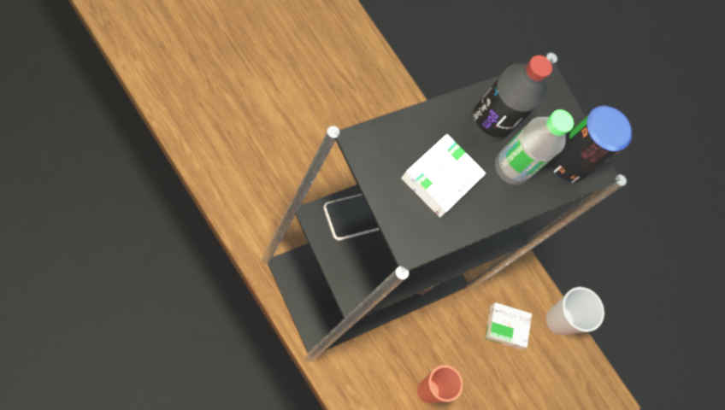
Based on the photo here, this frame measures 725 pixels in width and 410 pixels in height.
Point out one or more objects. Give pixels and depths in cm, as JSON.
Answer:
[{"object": "bottle", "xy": [533, 147], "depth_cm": 110.6}, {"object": "box", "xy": [443, 175], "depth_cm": 114.7}]

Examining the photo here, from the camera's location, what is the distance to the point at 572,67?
9.527 feet

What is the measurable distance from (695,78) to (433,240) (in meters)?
2.241

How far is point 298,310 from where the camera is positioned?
1688mm

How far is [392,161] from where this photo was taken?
116.6cm

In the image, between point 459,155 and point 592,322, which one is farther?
point 592,322

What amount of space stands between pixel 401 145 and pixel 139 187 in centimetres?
136.7

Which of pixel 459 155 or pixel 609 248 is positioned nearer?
pixel 459 155

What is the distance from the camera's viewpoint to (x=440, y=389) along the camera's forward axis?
1.698 m

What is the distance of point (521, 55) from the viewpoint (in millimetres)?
2868

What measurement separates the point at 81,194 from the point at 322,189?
85.7 cm

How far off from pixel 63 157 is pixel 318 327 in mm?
1055

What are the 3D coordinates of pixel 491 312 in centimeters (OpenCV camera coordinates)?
(27.1, 22.6, 178.8)

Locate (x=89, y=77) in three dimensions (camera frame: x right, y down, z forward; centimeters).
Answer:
(-78.7, -36.8, 244.2)

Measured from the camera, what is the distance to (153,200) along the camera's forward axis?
2.364 meters

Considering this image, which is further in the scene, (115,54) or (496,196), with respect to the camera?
(115,54)

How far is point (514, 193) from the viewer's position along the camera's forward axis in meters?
1.198

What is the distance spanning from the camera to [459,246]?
114.7 cm
